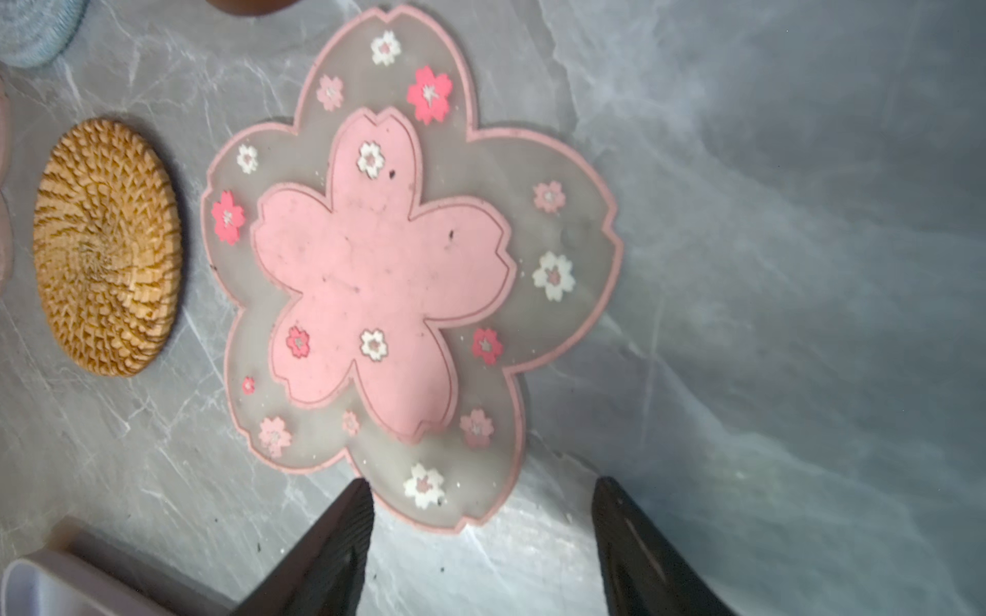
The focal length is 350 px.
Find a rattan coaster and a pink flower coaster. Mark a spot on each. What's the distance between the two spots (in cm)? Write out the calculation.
Rattan coaster: pixel (108, 225), depth ≈ 15.4 cm
Pink flower coaster: pixel (412, 274), depth ≈ 11.3 cm
Offset in the image plane ≈ 14.6 cm
Depth offset = 15.4 - 11.3 = 4.1 cm
Straight-line distance = sqrt(offset in the image plane^2 + depth offset^2) = sqrt(14.6^2 + 4.1^2) = 15.2 cm
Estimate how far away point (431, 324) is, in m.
0.111
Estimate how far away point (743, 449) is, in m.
0.087
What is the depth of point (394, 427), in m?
0.118
